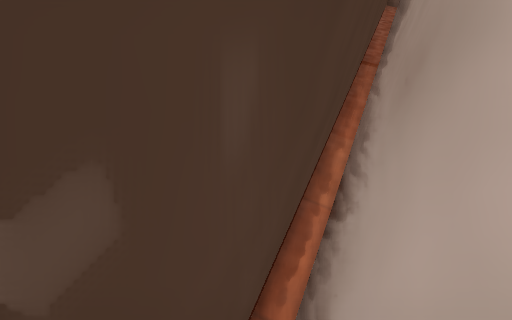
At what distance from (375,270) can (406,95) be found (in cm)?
33.8

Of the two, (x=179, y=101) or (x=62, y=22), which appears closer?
(x=62, y=22)

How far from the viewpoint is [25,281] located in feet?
0.280

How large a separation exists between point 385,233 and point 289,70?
200mm

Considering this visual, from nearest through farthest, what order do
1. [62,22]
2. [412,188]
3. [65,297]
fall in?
[62,22], [65,297], [412,188]

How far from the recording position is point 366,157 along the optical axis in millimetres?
735

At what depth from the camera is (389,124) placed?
557 mm

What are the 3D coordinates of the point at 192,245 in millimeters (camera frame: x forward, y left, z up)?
(207, 47, -63)

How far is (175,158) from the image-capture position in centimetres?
14.1

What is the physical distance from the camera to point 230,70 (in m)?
0.163

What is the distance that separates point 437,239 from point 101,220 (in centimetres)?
19.1

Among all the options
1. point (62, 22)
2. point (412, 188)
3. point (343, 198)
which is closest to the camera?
point (62, 22)

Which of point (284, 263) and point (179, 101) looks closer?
point (179, 101)

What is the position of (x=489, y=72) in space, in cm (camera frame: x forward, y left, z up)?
(19.5, -16.3, 6.1)

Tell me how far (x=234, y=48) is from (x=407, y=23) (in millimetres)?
1178

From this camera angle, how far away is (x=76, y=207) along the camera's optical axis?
93 millimetres

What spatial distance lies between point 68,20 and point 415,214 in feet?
0.836

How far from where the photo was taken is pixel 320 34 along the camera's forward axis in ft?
1.211

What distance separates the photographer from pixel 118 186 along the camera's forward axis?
0.358 feet

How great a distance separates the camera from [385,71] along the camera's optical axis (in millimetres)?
1276

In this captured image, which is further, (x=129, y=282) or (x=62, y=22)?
(x=129, y=282)

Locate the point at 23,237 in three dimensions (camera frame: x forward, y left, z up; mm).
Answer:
(80, 66, -22)

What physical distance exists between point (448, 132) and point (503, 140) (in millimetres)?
86
